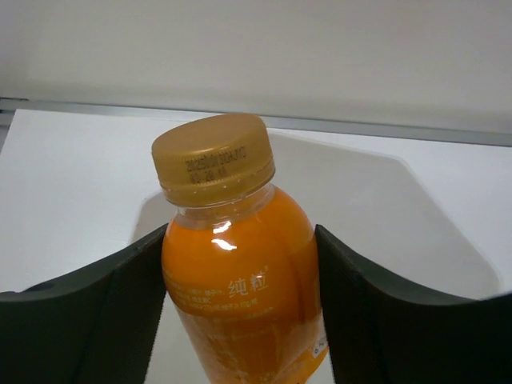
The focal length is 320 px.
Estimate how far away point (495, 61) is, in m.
0.377
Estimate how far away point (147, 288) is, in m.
0.118
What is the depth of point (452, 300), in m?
0.065
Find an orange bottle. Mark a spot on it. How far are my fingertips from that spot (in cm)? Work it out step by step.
Where the fingertips would meet: pixel (243, 230), depth ≈ 14.9 cm
Orange bottle: pixel (241, 263), depth ≈ 10.9 cm
Forward = object depth − fingertip depth = 10.9 − 14.9 = -4.0 cm
Right of the fingertips ≈ 0.1 cm
Down from the fingertips ≈ 0.7 cm
Distance = √(forward² + right² + down²) = √((-4.0)² + 0.1² + 0.7²) = 4.1 cm
